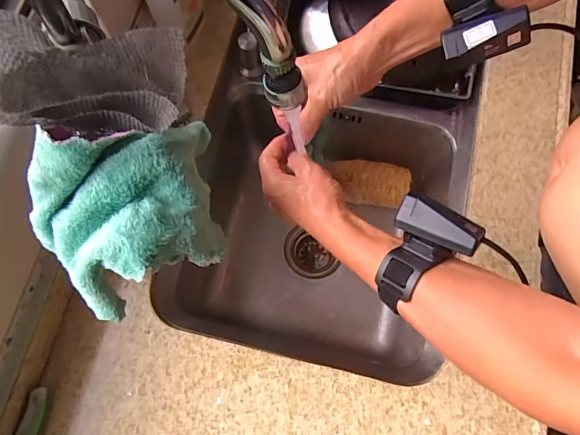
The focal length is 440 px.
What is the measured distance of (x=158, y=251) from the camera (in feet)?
1.073

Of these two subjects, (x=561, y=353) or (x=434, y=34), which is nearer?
(x=561, y=353)

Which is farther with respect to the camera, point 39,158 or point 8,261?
point 8,261

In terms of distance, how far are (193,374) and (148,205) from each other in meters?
0.263

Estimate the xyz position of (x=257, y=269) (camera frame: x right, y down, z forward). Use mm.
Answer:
(-58, 93, 772)

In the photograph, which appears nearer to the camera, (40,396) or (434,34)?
(434,34)

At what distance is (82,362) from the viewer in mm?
522

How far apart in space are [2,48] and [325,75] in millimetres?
280

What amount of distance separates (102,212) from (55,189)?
37 mm

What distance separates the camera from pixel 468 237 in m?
0.349

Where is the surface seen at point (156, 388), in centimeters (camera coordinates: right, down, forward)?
(-15.7, 20.2, 50.8)

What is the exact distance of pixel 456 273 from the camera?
350 mm

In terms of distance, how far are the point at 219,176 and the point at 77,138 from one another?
1.546ft

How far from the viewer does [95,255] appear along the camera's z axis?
320 millimetres

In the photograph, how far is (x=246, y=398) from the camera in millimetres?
505

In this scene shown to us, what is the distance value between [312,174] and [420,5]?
183 mm

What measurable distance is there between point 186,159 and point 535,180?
1.521 feet

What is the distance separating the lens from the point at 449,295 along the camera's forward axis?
0.338 meters

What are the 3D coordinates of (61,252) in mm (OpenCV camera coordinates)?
(-178, 27, 338)

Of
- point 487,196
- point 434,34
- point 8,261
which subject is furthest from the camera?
point 487,196

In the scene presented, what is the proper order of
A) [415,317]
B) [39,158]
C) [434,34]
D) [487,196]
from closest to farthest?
[39,158], [415,317], [434,34], [487,196]

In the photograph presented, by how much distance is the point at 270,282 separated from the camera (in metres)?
0.764

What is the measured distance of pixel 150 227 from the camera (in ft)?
1.079
